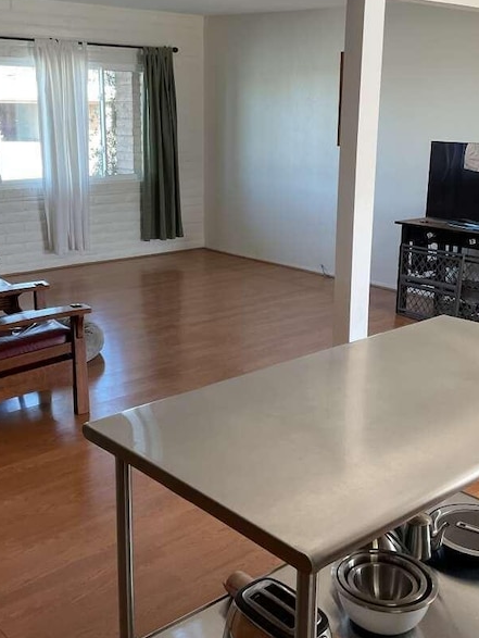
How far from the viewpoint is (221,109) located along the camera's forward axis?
7441 mm

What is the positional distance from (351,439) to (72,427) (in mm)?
2259

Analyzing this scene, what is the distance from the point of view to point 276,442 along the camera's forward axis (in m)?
1.55

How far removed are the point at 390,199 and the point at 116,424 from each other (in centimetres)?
488

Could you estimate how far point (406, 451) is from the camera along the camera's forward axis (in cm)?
149

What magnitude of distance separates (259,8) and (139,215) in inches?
90.1

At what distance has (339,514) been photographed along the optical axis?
4.17 feet

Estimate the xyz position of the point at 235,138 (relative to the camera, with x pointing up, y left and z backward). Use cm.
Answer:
(181, 4, -736)

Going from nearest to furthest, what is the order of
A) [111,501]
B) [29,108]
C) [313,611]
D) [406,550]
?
[313,611], [406,550], [111,501], [29,108]

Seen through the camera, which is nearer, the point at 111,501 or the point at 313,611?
the point at 313,611

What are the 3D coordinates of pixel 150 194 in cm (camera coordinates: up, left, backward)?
(123, 88, -727)

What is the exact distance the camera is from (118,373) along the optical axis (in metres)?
4.26

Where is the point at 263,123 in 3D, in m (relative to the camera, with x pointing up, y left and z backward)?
(1.87, -0.23, -7.04)

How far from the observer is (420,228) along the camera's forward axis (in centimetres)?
528

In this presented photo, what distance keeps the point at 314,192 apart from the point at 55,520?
4.61 meters

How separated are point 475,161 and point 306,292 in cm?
172

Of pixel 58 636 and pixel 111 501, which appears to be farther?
pixel 111 501

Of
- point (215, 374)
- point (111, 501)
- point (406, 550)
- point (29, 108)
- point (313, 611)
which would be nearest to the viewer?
point (313, 611)

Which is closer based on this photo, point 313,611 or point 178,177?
point 313,611

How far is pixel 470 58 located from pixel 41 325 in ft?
12.0

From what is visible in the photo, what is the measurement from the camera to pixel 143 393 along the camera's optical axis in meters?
3.94

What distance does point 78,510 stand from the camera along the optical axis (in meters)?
2.83

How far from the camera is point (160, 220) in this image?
24.2ft
